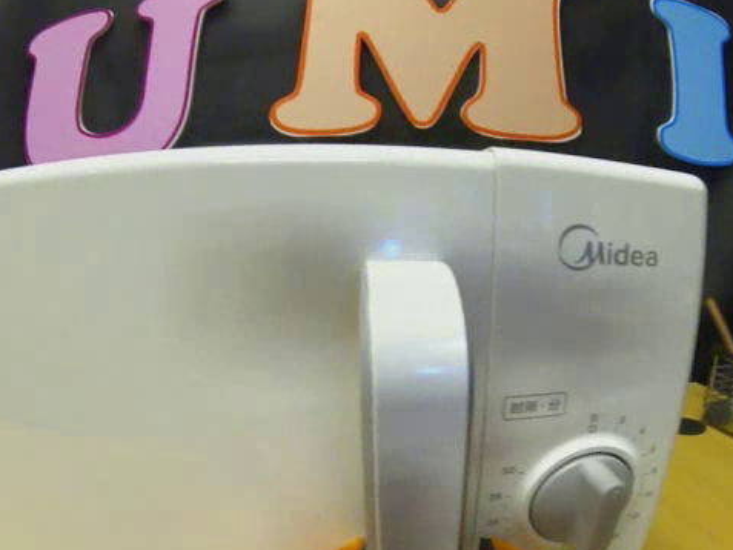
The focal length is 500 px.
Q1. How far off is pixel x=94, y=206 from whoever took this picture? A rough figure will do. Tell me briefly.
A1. The camera's distance to pixel x=94, y=206 comes out to 4 inches.

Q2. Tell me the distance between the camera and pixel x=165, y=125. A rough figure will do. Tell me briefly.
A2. The distance from the camera to pixel x=165, y=125 is 20 inches.

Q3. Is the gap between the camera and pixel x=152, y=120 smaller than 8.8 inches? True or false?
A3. False.

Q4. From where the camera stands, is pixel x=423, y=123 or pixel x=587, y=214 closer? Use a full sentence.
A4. Measured from the camera, the closer of pixel x=423, y=123 and pixel x=587, y=214 is pixel x=587, y=214.

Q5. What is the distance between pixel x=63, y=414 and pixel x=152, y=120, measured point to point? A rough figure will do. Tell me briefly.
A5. As the crow flies, pixel x=63, y=414 to pixel x=152, y=120 is 19 inches.

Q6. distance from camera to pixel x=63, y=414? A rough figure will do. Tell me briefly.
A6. From the lens, pixel x=63, y=414 is about 5 inches away.

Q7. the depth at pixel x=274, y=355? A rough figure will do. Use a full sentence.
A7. Seen from the camera, pixel x=274, y=355 lies at a depth of 5 inches.

